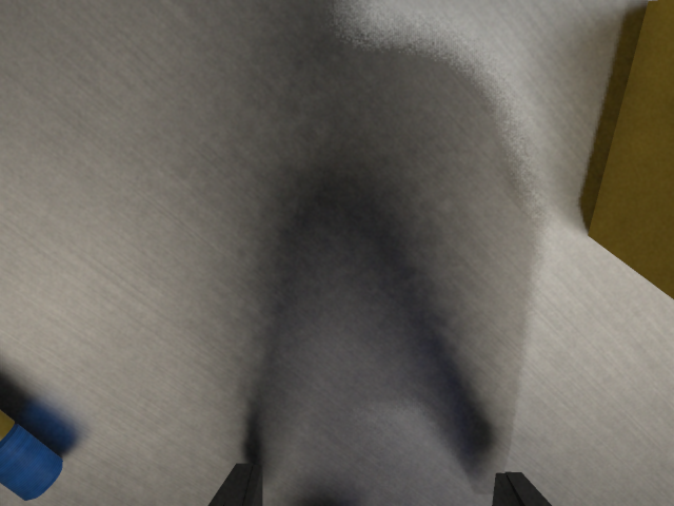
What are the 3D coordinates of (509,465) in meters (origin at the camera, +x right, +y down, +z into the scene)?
(0.039, 0.048, 0.113)

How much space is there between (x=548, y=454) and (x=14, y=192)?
11.9cm

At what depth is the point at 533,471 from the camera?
0.114m

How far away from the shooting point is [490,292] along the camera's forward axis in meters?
0.095

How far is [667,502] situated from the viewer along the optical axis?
12.0 cm

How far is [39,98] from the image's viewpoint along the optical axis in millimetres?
78

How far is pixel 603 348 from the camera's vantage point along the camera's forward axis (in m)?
0.101

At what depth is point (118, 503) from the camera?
0.371ft

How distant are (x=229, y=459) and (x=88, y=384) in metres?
0.033

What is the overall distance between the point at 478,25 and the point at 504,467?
9.2 centimetres

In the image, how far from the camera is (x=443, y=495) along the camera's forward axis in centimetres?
11.6

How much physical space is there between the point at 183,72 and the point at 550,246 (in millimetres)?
69

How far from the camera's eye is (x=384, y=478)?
11.3cm

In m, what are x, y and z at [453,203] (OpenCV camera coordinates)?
(0.020, -0.009, 0.088)

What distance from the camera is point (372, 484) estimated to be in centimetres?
11.4

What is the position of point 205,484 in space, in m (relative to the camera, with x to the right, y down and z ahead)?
(-0.029, 0.051, 0.112)
